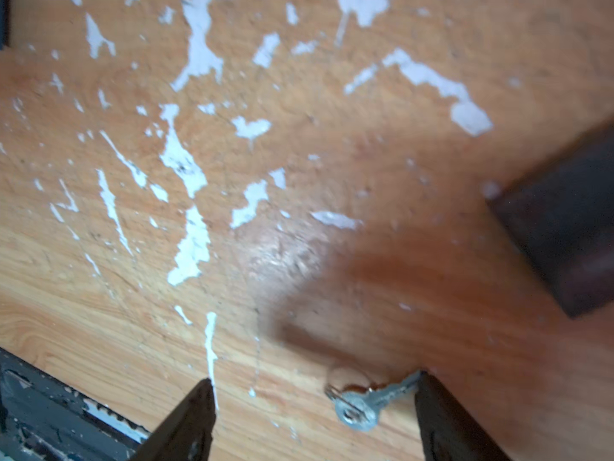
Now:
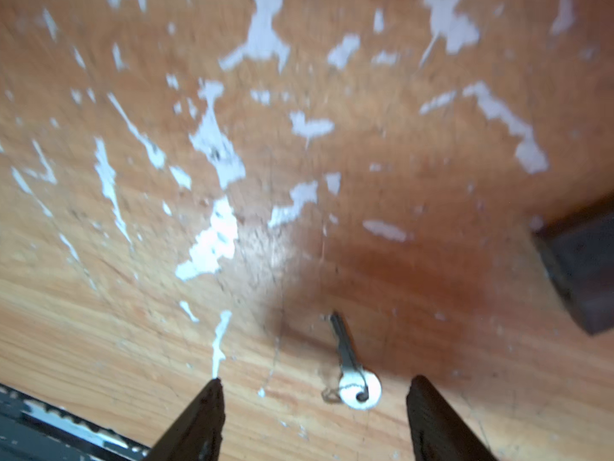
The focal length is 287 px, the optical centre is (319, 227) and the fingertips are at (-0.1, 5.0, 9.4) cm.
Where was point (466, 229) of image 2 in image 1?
[415, 208]
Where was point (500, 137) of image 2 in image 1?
[431, 102]
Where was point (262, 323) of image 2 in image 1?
[242, 323]
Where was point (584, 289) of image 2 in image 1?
[547, 260]
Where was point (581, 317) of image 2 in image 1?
[558, 296]
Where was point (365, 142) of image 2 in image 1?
[300, 133]
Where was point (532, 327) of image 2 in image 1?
[511, 313]
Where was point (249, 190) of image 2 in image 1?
[212, 196]
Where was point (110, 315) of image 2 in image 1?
[127, 321]
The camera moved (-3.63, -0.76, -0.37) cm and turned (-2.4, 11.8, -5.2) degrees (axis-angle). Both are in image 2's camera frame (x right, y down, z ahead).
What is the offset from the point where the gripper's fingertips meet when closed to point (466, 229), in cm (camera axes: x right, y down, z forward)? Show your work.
Match in image 1: (415, 208)
Lens distortion: small
Without the rotation = (415, 208) rotated by (2.4, -11.8, 5.2) degrees = (355, 203)
Disparity in x = 355 − 466 = -111 px
Pixels from centre = 355 − 319 = 36 px
Depth = (focal length × move right − pixels from centre × move ahead) / disparity = (287 × (-3.63) − 36 × (-0.37)) / (-111) = (-1041.81 − (-13.32)) / (-111) = -1028.49 / (-111) = 9.3 cm
Right of the camera = (x − centre x) × depth / focal length = (466 − 319) × 9.3 / 287 = 4.8 cm
Down from the camera = (y − centre y) × depth / focal length = (229 − 227) × 9.3 / 287 = 0.1 cm
From the fingertips = (right, down, depth) − fingertips = (4.8, 0.1, 9.3) − (-0.1, 5.0, 9.4) = (4.9, -4.9, -0.1) cm
Between the fingers? no
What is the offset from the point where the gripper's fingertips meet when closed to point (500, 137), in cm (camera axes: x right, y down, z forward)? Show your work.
Match in image 1: (431, 102)
Lens distortion: small
Without the rotation = (431, 102) rotated by (2.4, -11.8, 5.2) degrees = (379, 103)
Disparity in x = 379 − 500 = -121 px
Pixels from centre = 379 − 319 = 60 px
Depth = (focal length × move right − pixels from centre × move ahead) / disparity = (287 × (-3.63) − 60 × (-0.37)) / (-121) = (-1041.81 − (-22.2)) / (-121) = -1019.61 / (-121) = 8.4 cm
Right of the camera ≈ 5.4 cm
Down from the camera ≈ -2.5 cm
From the fingertips = (right, down, depth) − fingertips = (5.4, -2.5, 8.4) − (-0.1, 5.0, 9.4) = (5.5, -7.5, -1.0) cm
Between the fingers? no
